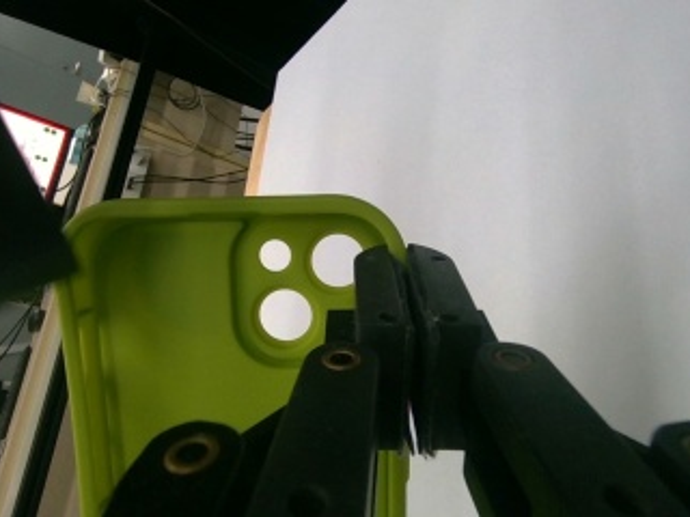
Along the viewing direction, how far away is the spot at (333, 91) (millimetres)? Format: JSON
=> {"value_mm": 441}
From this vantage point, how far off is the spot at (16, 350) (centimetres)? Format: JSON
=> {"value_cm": 171.2}
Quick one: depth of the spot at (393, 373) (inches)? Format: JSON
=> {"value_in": 3.0}
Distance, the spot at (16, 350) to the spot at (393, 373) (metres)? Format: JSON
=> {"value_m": 2.056}
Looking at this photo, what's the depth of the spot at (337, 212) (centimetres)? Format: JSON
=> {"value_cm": 10.4}
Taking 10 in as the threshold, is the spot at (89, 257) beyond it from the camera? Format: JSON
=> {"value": false}
